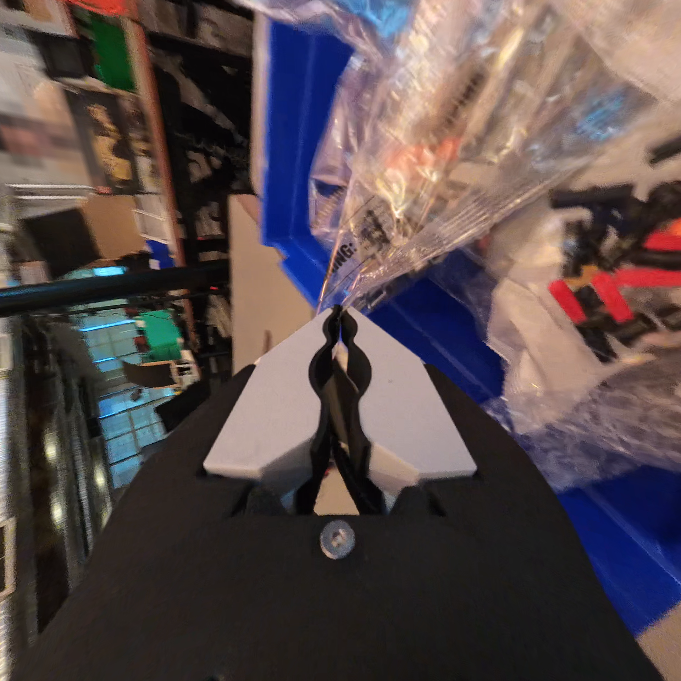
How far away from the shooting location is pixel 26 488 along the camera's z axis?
130.14 inches

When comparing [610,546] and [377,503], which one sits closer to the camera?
[610,546]

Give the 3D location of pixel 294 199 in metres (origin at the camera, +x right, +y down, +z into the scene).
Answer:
(-0.035, -0.108, 0.218)

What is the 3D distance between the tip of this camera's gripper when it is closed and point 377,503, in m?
0.17

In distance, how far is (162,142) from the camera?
47.67 inches

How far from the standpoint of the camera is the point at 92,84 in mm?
1093

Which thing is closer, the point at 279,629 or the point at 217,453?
the point at 279,629

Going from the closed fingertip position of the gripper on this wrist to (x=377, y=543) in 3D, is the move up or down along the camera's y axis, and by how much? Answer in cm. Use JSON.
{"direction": "down", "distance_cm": 5.0}

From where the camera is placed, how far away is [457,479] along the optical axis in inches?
2.46

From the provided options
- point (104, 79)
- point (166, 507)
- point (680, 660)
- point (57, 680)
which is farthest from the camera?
point (104, 79)

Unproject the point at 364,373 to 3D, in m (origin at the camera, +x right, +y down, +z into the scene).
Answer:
(0.008, 0.011, 0.096)

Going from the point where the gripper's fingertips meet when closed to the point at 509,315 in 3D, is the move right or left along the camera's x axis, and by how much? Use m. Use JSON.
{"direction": "right", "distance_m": 0.075}

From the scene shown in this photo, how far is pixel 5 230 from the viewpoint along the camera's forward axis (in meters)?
4.67

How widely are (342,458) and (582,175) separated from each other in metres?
0.30

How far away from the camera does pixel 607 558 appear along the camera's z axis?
116 millimetres

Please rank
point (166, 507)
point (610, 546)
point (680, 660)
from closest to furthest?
point (166, 507), point (610, 546), point (680, 660)

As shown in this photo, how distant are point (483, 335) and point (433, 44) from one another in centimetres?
14.3

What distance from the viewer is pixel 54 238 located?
127.3 cm

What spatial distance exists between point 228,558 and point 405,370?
0.217 ft

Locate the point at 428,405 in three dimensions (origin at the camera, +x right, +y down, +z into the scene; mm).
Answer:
(25, 18, 80)

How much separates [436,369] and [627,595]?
11.8 centimetres

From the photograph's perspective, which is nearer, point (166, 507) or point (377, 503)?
point (166, 507)

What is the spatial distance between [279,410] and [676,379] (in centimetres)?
12.2

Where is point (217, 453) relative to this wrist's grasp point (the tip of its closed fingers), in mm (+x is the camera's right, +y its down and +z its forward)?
(-29, 42, -84)

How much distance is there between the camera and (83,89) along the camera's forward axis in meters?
1.07

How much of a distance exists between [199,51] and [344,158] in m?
1.84

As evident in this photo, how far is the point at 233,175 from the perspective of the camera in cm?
198.3
